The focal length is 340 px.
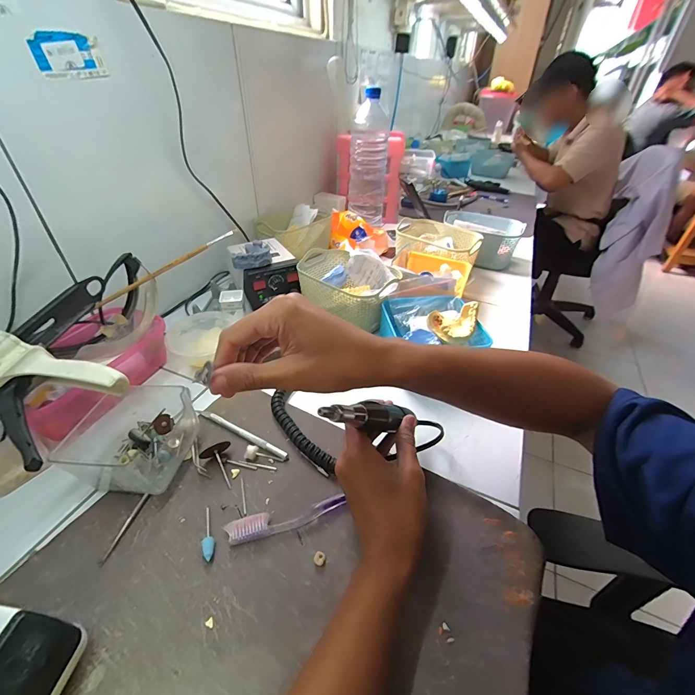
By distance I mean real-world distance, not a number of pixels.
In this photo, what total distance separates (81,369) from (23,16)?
357 mm

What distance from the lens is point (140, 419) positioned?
0.40 metres

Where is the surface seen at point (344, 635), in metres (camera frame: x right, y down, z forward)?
(-0.002, 0.187, 0.219)

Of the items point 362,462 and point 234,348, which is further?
point 362,462

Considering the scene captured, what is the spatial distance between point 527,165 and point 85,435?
5.928 ft

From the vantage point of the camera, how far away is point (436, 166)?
4.298 ft

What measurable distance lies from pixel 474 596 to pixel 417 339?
0.991 feet

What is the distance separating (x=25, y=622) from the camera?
21.1 centimetres

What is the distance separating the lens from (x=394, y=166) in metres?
0.90

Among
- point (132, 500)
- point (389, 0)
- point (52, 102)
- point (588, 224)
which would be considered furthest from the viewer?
point (588, 224)

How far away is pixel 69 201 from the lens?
41.9cm

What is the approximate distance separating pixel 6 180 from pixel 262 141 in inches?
23.66

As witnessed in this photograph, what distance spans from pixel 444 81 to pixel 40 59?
2012 millimetres

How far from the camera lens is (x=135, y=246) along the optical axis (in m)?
0.52

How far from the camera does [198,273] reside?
642mm

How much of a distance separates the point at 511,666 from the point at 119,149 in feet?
2.27

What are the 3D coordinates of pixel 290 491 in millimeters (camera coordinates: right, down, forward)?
(-59, 148, 347)

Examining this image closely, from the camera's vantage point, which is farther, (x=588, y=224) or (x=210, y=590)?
(x=588, y=224)

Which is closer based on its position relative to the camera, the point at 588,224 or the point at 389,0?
the point at 389,0

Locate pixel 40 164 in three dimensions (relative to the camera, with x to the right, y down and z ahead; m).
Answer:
(-0.346, -0.207, 0.381)

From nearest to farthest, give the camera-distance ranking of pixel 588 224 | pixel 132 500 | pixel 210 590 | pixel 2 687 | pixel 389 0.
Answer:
1. pixel 2 687
2. pixel 210 590
3. pixel 132 500
4. pixel 389 0
5. pixel 588 224

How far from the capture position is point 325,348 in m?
0.23

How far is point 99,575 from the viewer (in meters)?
0.28
